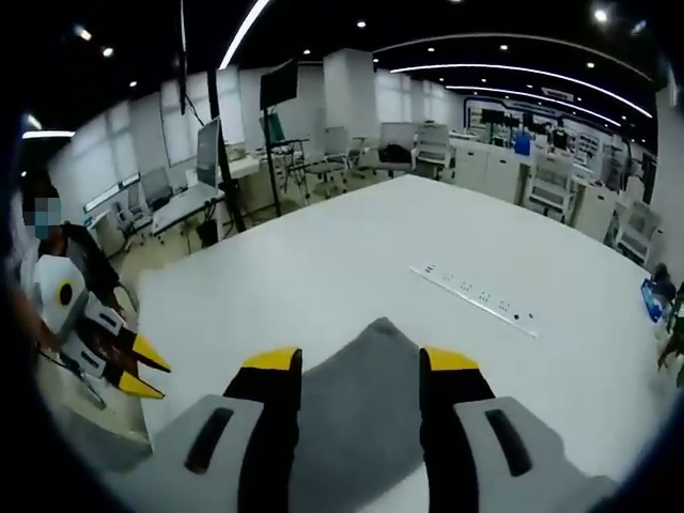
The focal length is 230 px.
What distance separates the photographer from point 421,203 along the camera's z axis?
2.406ft

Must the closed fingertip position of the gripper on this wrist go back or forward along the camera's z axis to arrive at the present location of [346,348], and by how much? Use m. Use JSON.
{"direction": "forward", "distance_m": 0.173}

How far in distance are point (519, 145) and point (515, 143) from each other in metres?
0.075

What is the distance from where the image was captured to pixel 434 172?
8.930ft

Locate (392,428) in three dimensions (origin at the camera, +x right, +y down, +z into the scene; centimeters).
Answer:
(4.5, 20.4, 19.8)

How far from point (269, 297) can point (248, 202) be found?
2.842 m

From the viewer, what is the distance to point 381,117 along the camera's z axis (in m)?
4.558

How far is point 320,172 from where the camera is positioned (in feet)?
9.404

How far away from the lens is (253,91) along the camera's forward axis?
11.003 feet

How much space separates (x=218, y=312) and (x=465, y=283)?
18.73 inches

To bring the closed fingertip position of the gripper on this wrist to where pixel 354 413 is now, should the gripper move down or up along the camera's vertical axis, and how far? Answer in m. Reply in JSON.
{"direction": "down", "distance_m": 0.138}

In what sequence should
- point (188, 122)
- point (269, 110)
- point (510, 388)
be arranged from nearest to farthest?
point (510, 388)
point (269, 110)
point (188, 122)

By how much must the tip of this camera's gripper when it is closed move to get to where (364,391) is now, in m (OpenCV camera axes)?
(0.003, 0.121, 0.115)

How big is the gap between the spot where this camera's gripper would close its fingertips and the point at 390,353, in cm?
18.8

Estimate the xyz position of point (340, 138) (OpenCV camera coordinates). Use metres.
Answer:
(-0.199, -1.727, 3.170)

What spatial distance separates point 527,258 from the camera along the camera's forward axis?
0.434m

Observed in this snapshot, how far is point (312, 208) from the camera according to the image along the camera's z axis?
0.750m

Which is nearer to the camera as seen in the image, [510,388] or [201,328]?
[510,388]

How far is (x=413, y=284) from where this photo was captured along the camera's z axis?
1.326 ft

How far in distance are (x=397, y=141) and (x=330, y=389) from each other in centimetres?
278.2

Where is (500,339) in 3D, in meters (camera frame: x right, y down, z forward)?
(0.228, 0.137, 0.276)

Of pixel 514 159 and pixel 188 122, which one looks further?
pixel 188 122

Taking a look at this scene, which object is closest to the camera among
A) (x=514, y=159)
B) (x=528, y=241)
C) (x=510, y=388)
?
(x=510, y=388)

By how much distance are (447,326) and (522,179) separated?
2.474 m

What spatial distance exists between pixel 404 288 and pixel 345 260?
0.147 meters

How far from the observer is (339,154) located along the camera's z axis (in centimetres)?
321.1

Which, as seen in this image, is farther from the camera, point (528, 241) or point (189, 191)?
point (189, 191)
